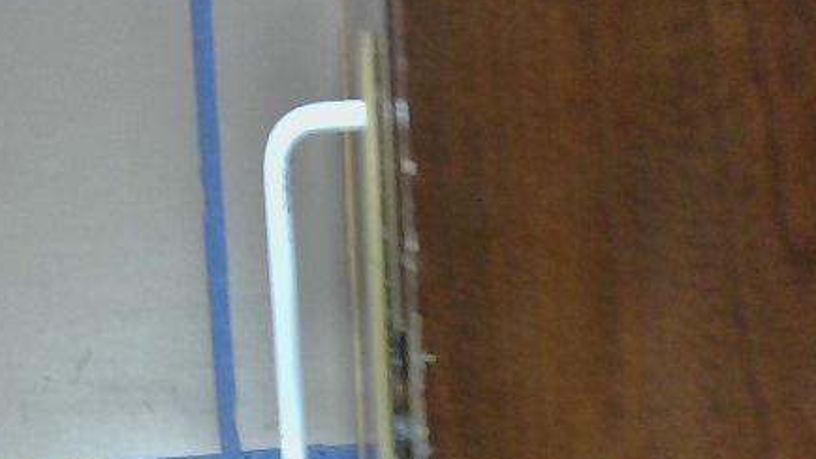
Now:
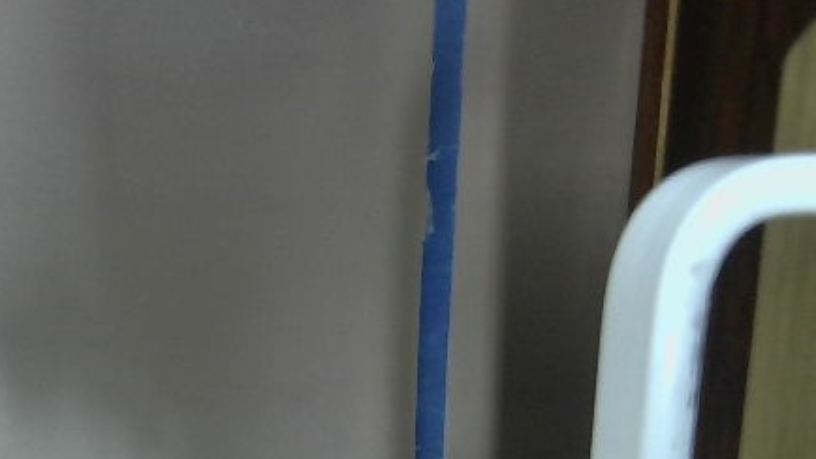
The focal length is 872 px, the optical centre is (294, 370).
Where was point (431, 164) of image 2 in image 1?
[201, 168]
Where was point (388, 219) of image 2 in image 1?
[181, 205]
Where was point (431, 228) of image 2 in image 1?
[211, 209]
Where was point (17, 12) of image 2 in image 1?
out of view
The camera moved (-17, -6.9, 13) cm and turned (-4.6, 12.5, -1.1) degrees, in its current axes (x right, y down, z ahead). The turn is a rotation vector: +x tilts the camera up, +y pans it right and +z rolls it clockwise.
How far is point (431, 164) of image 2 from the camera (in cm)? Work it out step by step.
Same point in image 1: (201, 168)
Lens distortion: small
Without the rotation = (201, 168) rotated by (4.6, -12.5, 1.1) degrees = (1, 77)
Shift in x = 1 - 431 = -430 px
Pixels from centre = 1 - 294 = -293 px
Depth = (focal length * move right - pixels from centre * move ahead) / shift = (872 * (-17) - (-293) * 13) / (-430) = (-14824 - (-3809)) / (-430) = -11015 / (-430) = 25.6 cm
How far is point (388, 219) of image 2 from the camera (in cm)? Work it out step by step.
Same point in image 1: (181, 205)
Lens distortion: small
Without the rotation = (181, 205) rotated by (4.6, -12.5, 1.1) degrees = (-22, 115)
Shift in x = -22 - 388 = -410 px
Pixels from centre = -22 - 294 = -316 px
Depth = (focal length * move right - pixels from centre * move ahead) / shift = (872 * (-17) - (-316) * 13) / (-410) = (-14824 - (-4108)) / (-410) = -10716 / (-410) = 26.1 cm
